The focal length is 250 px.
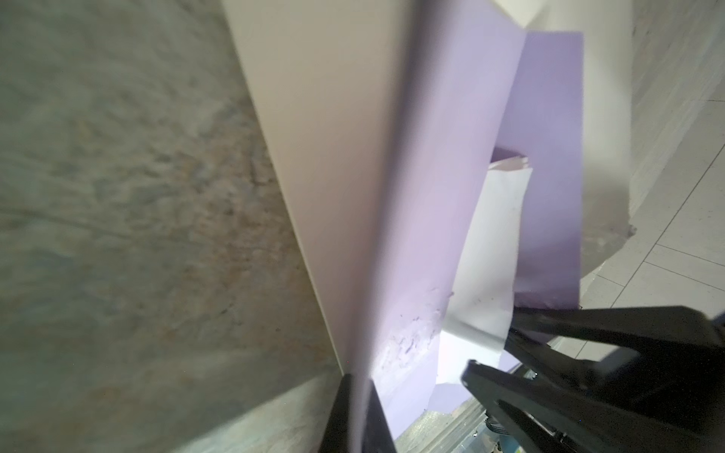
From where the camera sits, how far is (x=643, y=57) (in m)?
0.15

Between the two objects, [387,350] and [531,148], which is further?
[387,350]

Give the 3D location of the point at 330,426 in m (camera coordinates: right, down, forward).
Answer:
(-0.005, 0.046, 0.067)

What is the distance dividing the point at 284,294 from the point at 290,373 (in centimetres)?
3.3

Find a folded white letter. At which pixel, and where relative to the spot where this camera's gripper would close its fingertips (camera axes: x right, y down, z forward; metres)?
(486, 255), offset (0.058, -0.045, 0.012)

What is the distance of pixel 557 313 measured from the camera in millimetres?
120

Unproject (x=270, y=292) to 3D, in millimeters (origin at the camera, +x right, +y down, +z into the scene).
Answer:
(-21, 13, 69)

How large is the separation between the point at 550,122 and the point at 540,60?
1.7cm

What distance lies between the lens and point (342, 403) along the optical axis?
75mm

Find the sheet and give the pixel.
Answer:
(431,196)

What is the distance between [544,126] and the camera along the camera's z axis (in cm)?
8.0

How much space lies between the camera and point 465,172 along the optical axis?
0.271ft

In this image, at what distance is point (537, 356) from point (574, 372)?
0.02 meters

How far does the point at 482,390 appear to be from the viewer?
0.378 feet

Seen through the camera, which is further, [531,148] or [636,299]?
[636,299]

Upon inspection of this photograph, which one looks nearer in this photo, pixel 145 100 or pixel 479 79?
pixel 145 100

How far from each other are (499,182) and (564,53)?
0.04 m

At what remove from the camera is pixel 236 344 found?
70 mm

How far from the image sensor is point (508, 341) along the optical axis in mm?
135
